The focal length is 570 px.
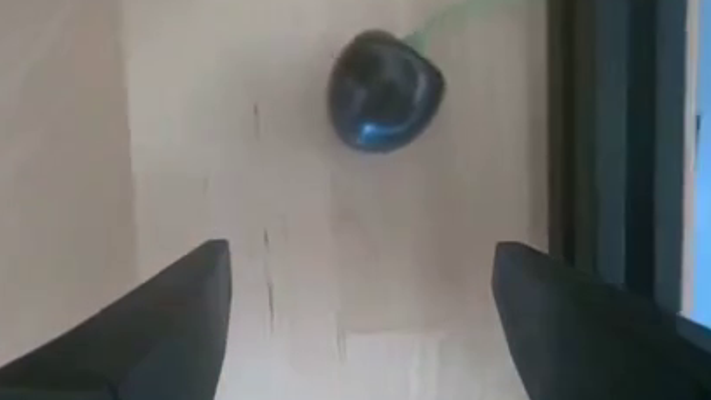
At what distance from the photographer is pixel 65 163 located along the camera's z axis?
122 millimetres

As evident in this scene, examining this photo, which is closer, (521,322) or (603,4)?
(521,322)

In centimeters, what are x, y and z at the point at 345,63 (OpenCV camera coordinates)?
(-0.2, -2.9, 11.9)

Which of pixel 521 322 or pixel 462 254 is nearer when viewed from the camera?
pixel 521 322

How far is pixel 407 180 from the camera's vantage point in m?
0.131

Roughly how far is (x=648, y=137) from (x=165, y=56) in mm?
104

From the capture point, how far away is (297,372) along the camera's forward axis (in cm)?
13.4

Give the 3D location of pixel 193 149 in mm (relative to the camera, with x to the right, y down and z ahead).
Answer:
(-37, -11, 125)

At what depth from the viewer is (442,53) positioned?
129mm

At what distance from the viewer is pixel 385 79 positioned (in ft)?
0.380

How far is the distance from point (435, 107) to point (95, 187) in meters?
0.078

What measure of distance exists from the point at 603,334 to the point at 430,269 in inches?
2.44

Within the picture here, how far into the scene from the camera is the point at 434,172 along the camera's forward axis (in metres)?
0.132

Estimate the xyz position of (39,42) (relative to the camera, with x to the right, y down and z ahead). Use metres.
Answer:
(-0.071, -0.035, 0.118)

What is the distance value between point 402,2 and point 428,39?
0.40 inches

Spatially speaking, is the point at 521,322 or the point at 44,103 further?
the point at 44,103

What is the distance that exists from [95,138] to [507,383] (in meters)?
0.097

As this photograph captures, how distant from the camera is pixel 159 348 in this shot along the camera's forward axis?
6.3 centimetres

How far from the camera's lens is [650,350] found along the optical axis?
0.069m

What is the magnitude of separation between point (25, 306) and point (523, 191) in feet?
0.389

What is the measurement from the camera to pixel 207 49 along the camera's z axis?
4.83 inches
